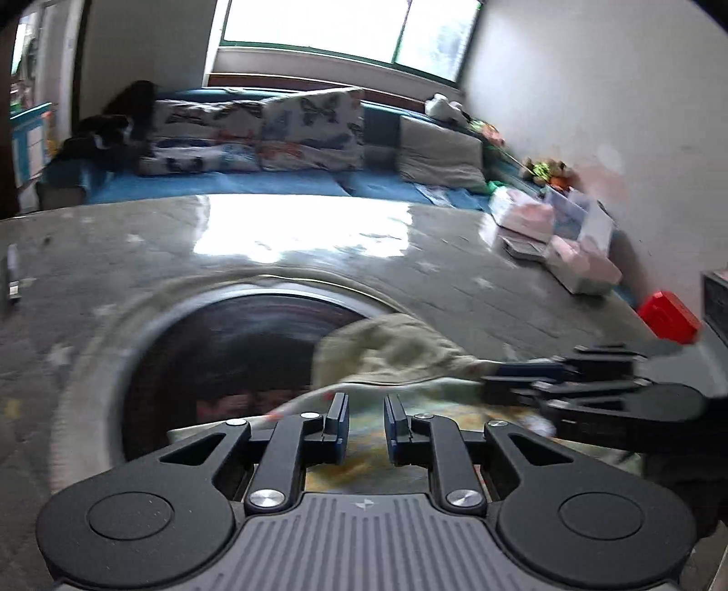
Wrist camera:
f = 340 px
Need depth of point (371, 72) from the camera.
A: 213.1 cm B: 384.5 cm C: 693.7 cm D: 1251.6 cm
A
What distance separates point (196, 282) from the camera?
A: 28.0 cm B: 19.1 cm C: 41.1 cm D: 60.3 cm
A
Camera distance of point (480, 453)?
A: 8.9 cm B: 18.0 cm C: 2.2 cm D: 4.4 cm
A
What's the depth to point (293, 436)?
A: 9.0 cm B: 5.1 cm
A
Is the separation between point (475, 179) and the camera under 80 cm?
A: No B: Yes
A
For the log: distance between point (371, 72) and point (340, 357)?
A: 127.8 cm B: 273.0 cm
B
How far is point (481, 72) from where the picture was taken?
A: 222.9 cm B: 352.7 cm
A
